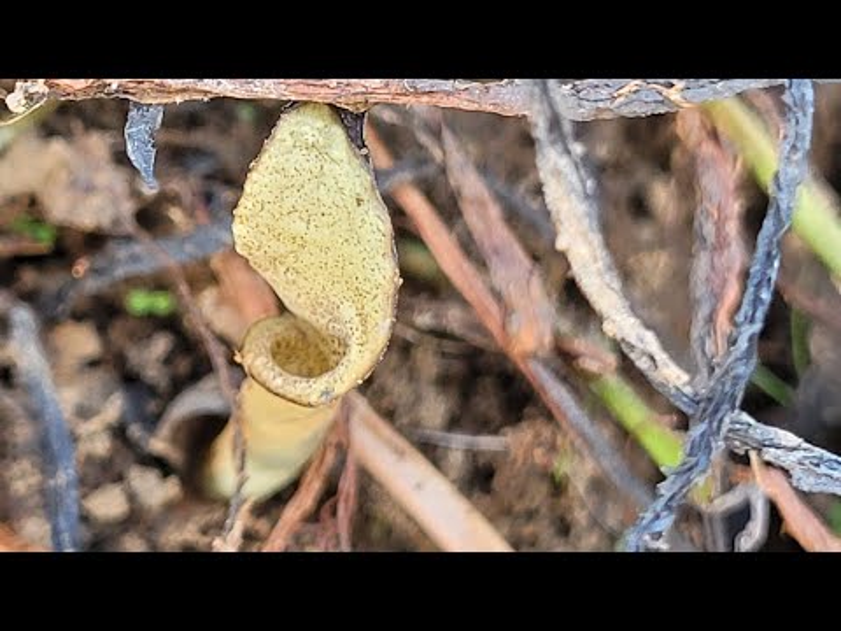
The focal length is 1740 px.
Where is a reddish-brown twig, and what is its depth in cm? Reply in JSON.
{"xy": [500, 333], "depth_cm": 20.3}
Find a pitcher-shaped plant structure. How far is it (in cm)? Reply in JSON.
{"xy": [316, 286], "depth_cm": 15.6}
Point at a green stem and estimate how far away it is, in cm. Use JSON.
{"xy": [638, 419], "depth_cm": 19.7}
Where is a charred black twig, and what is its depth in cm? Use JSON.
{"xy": [743, 328], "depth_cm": 16.7}
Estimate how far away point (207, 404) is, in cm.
20.4
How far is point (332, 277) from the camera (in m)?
0.15
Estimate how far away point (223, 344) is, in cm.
20.4
